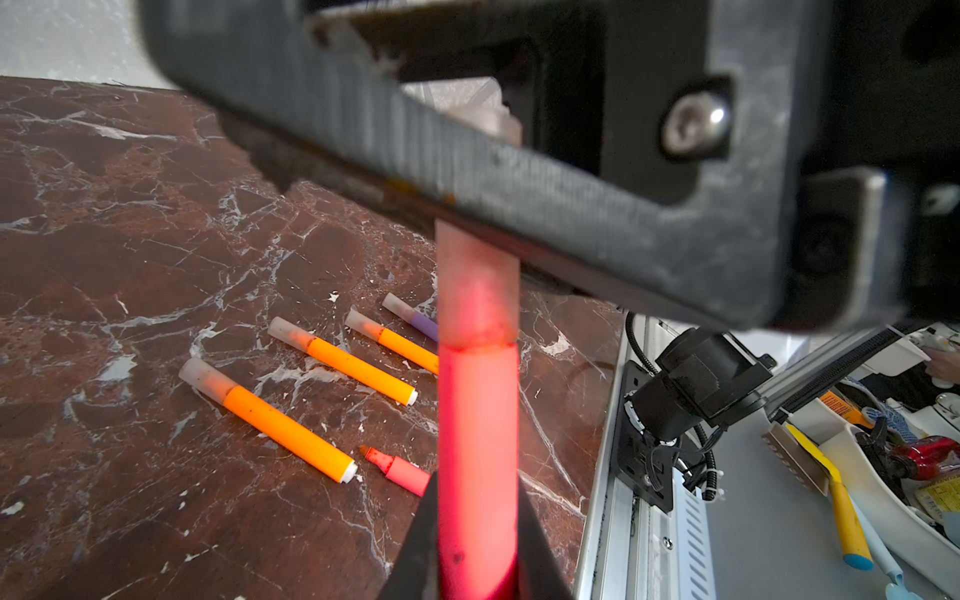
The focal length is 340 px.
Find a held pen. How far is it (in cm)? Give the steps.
Location: (477, 416)
Endpoints: (438, 409), (519, 409)
Apparent span = 519 − 438 = 81 px
Actual span ≈ 1.5 cm
Distance from the camera = focal length × actual span / apparent span = 340 × 1.5 / 81 = 6.3 cm
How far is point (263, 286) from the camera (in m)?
0.315
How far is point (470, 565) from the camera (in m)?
0.061
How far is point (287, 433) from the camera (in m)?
0.228
